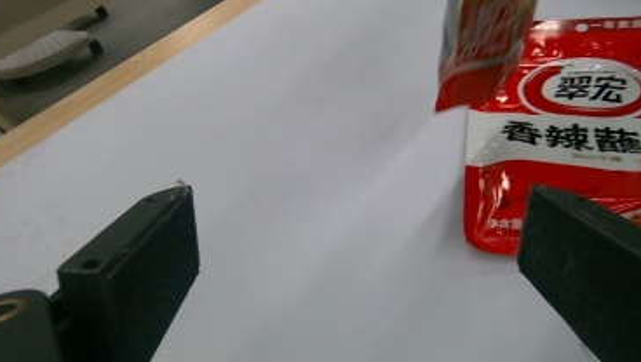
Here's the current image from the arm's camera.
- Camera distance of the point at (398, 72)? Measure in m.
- Looks like 0.331 meters.
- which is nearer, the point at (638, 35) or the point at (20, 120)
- The point at (638, 35), I think.
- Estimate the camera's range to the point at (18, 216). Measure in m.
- Depth: 0.298 meters.
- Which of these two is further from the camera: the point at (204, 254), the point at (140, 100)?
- The point at (140, 100).
